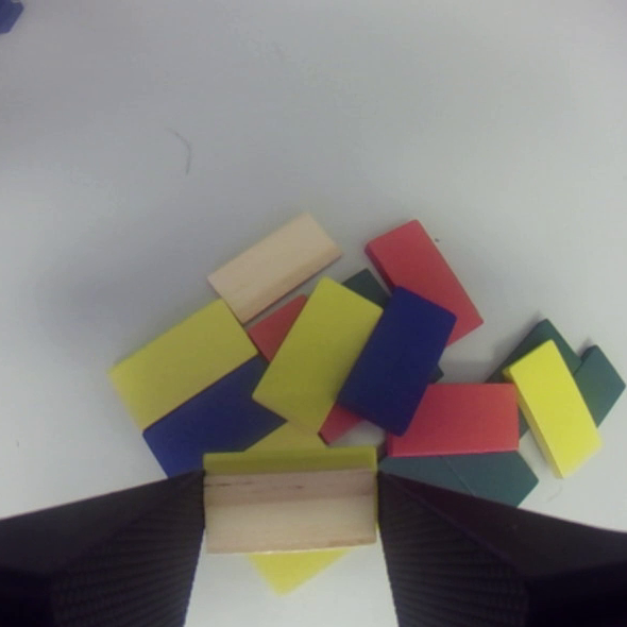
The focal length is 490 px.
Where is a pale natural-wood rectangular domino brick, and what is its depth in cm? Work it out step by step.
Position in the image: (261, 274)
Edges: (224, 301), (323, 232)
Span in pixels = √((323 − 224)² + (301 − 232)²) = 121 px
Physical span ≈ 3.9 cm
Depth = focal length × physical span / span in pixels = 490 × 3.9 / 121 = 15.8 cm
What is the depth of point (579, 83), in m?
0.191
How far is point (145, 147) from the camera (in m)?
0.161
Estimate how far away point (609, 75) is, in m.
0.197
